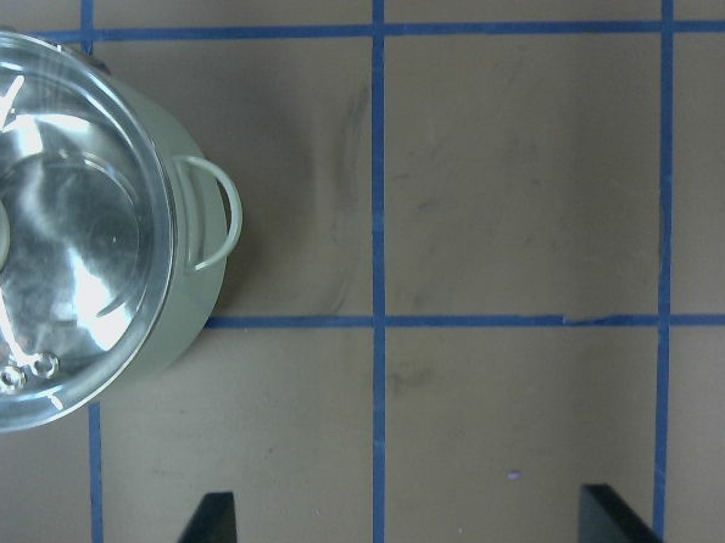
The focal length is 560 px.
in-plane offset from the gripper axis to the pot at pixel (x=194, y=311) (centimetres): 12.9 left, 2.4 up
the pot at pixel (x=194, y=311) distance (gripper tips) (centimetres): 27.0
